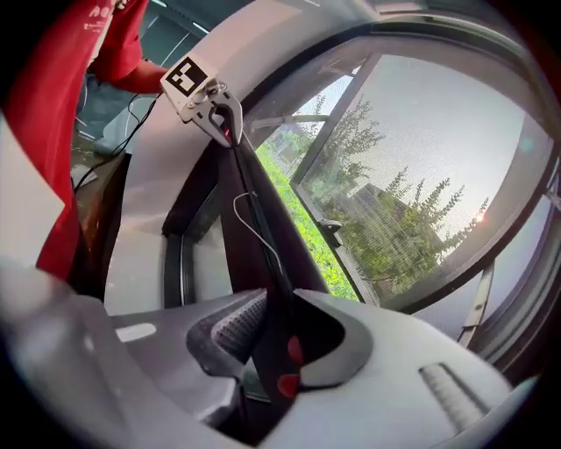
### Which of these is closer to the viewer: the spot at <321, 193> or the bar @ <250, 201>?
The bar @ <250, 201>, it seems.

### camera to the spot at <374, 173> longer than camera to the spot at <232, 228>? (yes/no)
Yes.

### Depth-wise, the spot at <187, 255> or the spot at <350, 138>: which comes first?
That would be the spot at <350, 138>.

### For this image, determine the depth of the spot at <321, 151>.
It's 529 millimetres away.

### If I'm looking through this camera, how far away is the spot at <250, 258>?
Around 135 millimetres.

